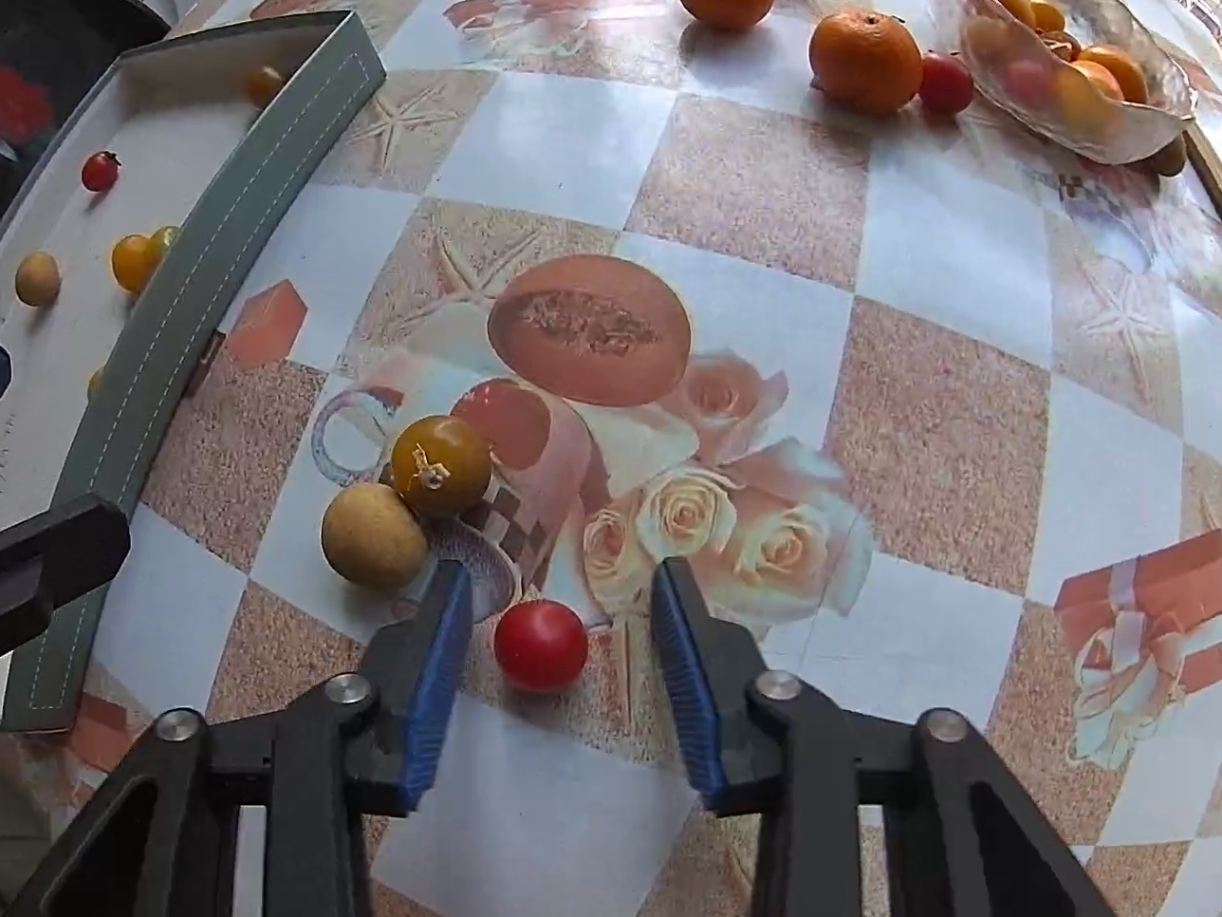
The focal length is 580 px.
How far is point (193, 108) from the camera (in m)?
0.222
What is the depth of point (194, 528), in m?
0.154
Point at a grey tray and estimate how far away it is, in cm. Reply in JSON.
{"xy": [194, 315], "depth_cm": 16.2}
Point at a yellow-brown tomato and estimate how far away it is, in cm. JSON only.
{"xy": [441, 464], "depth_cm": 12.6}
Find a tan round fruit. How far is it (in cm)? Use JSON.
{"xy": [372, 535], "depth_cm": 12.4}
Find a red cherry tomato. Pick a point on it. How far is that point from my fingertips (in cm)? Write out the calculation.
Where the fingertips would meet: at (563, 591), depth ≈ 12.9 cm
Red cherry tomato: at (541, 645), depth ≈ 11.3 cm
Forward = object depth − fingertip depth = 11.3 − 12.9 = -1.6 cm
Right of the fingertips ≈ -0.5 cm
Down from the fingertips ≈ 0.7 cm
Straight-line distance = √(forward² + right² + down²) = √((-1.6)² + (-0.5)² + 0.7²) = 1.8 cm
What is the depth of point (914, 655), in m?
0.111
